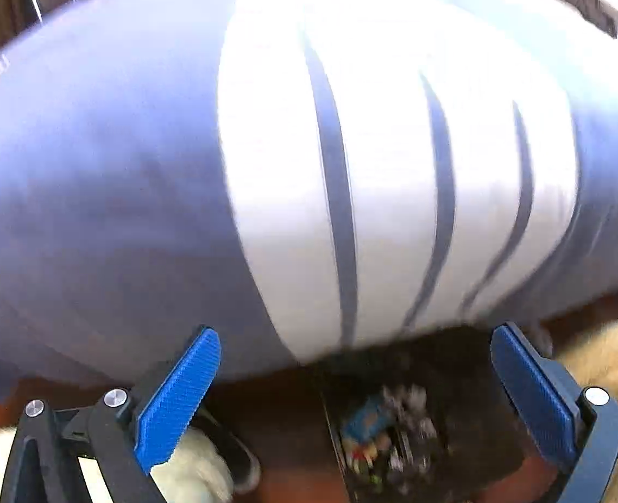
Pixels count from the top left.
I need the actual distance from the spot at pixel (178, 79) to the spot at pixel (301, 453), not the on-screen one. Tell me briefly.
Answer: Roughly 51.0 centimetres in a straight line.
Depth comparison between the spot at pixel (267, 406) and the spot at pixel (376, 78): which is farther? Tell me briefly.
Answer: the spot at pixel (267, 406)
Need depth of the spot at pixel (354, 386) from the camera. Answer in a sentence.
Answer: The spot at pixel (354, 386) sits about 49.8 centimetres away.
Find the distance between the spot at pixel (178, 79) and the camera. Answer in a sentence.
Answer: I'd estimate 15.3 centimetres.
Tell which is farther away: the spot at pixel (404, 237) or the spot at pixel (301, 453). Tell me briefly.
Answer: Farther: the spot at pixel (301, 453)
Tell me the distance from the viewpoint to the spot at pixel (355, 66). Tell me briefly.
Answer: Close to 15.2 centimetres.
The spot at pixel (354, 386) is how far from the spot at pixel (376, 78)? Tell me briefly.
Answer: About 46.2 centimetres, straight-line.
